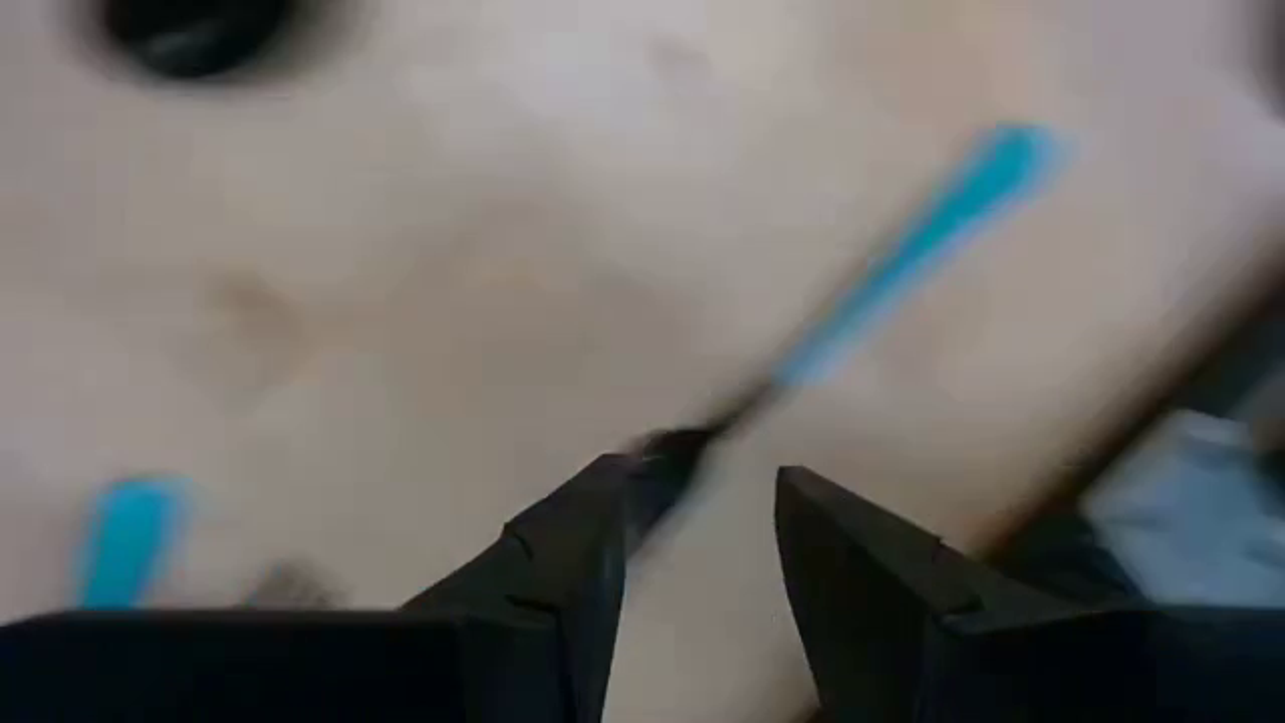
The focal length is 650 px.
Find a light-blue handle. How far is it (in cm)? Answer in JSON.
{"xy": [1010, 161], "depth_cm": 20.4}
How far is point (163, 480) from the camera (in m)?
0.175
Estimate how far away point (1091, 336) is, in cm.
22.4
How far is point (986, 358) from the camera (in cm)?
21.8
